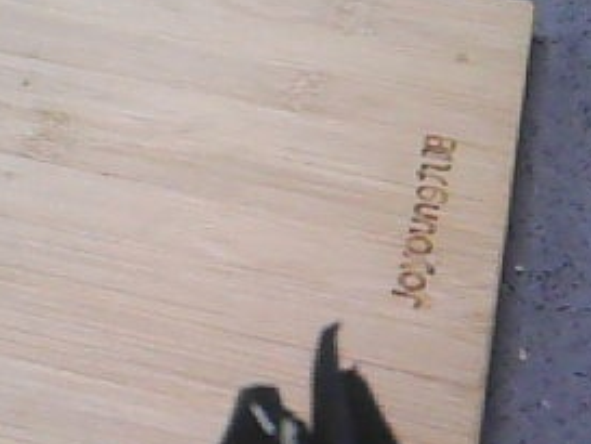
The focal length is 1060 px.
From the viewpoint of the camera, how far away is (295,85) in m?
0.35

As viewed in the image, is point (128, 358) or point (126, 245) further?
point (126, 245)

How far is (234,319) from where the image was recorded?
0.29 meters

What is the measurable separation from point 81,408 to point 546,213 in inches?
6.37

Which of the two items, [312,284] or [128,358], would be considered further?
[312,284]

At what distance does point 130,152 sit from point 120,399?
89 millimetres

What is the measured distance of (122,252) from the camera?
300mm

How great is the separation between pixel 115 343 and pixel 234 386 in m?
0.03

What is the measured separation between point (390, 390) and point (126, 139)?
0.12 metres

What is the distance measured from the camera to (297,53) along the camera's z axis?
36.6cm

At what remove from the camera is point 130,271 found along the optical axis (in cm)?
29.5

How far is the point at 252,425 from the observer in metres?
0.10

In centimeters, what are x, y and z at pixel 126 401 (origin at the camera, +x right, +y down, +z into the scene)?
(-4.2, 4.5, 26.8)

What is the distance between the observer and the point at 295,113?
1.129 feet

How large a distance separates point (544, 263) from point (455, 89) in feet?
0.22

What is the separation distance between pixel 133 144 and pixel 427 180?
9.2 centimetres

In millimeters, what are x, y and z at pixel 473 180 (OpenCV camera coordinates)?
(55, -13, 328)

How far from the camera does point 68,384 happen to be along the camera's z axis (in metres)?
0.27

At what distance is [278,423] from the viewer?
0.10 m

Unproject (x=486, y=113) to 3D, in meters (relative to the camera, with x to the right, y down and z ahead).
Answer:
(0.063, -0.036, 0.349)
